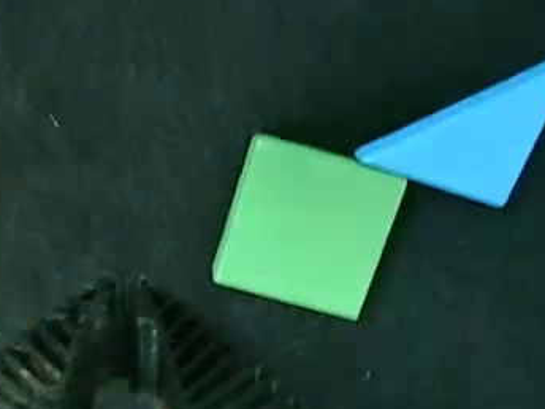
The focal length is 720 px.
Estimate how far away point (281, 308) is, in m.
0.18
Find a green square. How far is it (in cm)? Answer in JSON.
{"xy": [309, 225], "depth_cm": 16.4}
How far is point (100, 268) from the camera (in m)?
0.18
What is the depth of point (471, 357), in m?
0.18
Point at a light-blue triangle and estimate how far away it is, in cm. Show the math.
Pixel: (472, 138)
Edge pixels: (461, 100), (507, 199)
Size in the image = sqrt((507 - 461)^2 + (199 - 100)^2) = 109 px
Actual size: about 2.5 cm
Distance from the camera = focal length * actual size / size in the image = 720 * 2.5 / 109 = 16.5 cm
